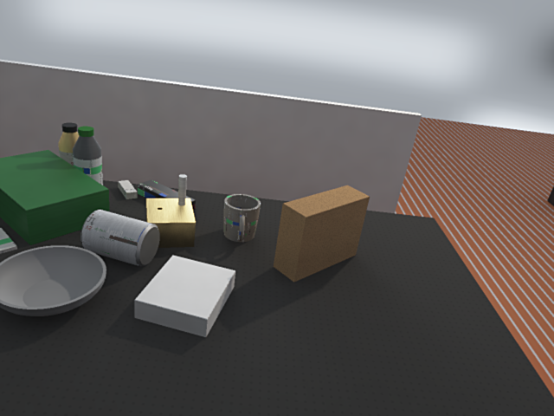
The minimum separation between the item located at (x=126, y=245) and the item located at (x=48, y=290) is 22 millimeters.
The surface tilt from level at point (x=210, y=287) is 0°.
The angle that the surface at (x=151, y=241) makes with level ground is 90°.
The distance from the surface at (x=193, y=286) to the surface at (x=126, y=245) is 138 millimeters.
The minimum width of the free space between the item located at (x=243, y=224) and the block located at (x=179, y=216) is 60 millimeters.
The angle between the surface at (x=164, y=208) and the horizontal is 1°.
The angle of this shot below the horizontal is 26°.
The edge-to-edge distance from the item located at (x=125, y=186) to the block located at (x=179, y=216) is 106 millimeters.
